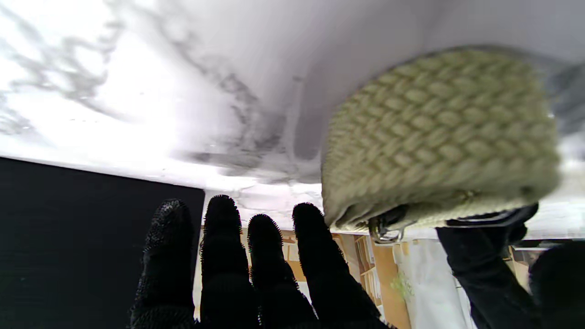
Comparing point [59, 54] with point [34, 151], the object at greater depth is point [34, 151].
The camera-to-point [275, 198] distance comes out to 23.3 cm.
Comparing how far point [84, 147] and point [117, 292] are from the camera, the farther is point [117, 292].
